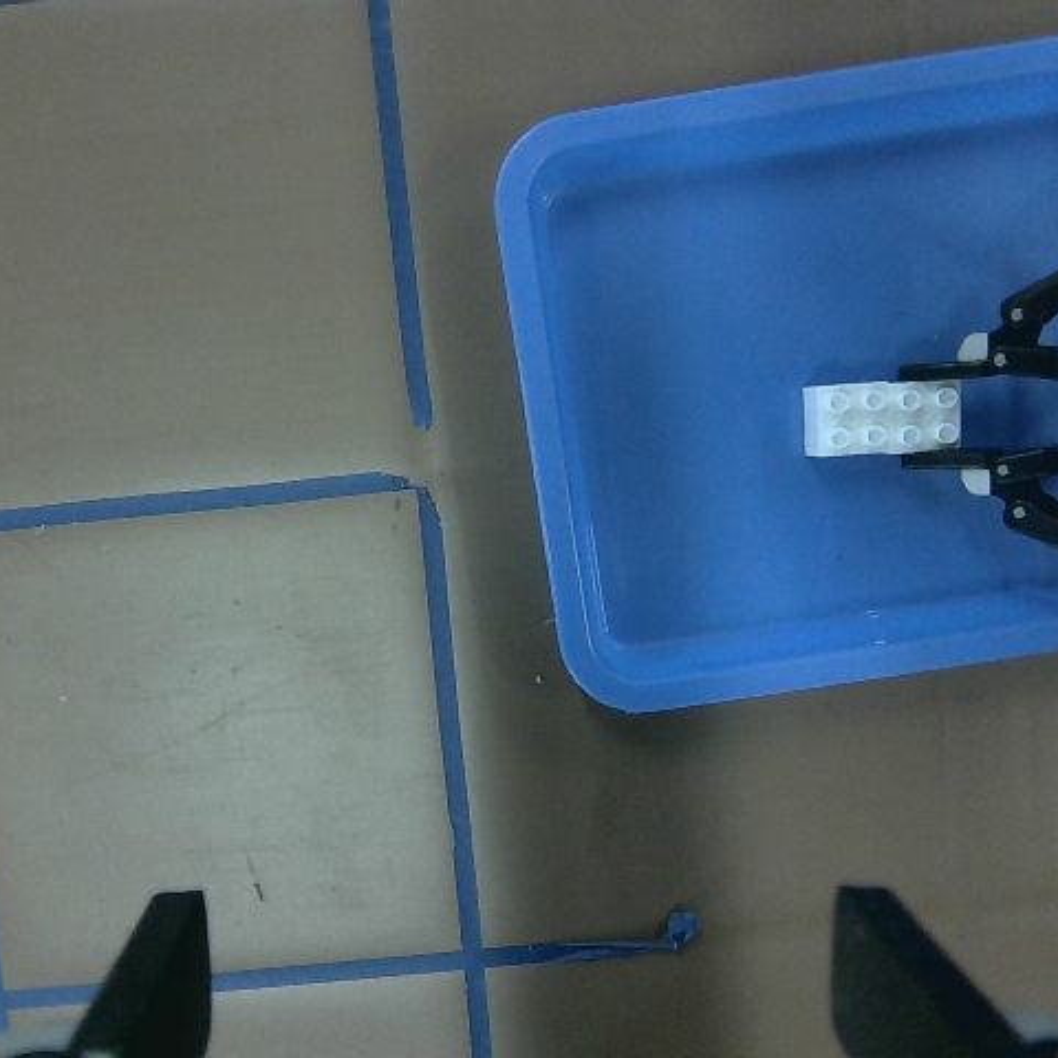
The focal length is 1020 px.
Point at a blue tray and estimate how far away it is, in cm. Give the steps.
Location: (721, 252)
Opposite edges: (813, 76), (902, 673)
Apparent size = √((902 - 813)² + (673 - 76)²) = 604 px
Physical size ≈ 26.4 cm
Distance = focal length × physical size / apparent size = 1020 × 26.4 / 604 = 44.6 cm
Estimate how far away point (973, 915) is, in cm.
50.3
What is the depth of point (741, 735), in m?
0.50
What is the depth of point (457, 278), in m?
0.48
